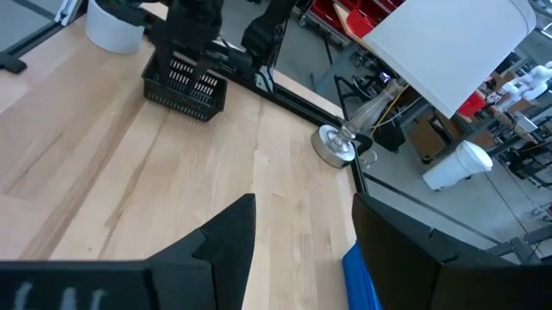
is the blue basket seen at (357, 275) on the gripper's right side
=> Yes
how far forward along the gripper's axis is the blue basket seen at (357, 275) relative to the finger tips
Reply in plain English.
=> For the fingertips to be even with the blue basket seen at (357, 275), the arm must advance 282 millimetres.
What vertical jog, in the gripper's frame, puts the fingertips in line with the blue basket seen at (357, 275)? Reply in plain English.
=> In gripper coordinates, the vertical correction needed to align with the blue basket seen at (357, 275) is 307 millimetres down.
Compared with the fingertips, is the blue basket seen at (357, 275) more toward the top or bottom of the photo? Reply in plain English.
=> The blue basket seen at (357, 275) is nearer the bottom of the photo than the fingertips.
